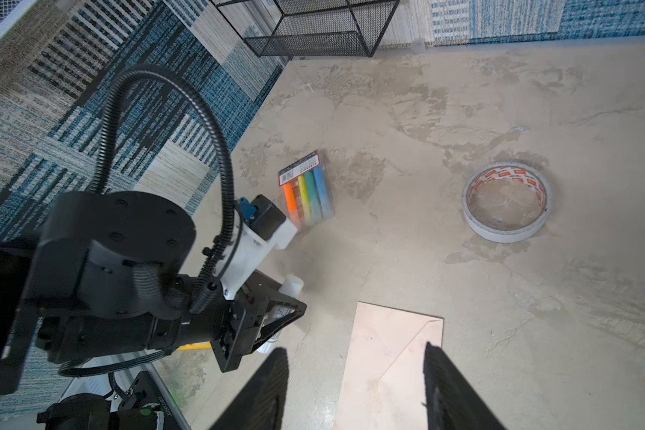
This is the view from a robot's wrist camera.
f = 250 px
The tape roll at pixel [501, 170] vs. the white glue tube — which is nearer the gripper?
the white glue tube
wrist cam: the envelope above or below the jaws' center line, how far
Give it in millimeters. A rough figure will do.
down by 214 mm
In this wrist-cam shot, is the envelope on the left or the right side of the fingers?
right
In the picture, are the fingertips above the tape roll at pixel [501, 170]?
no
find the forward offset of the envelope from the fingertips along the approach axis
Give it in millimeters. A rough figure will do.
around 108 mm
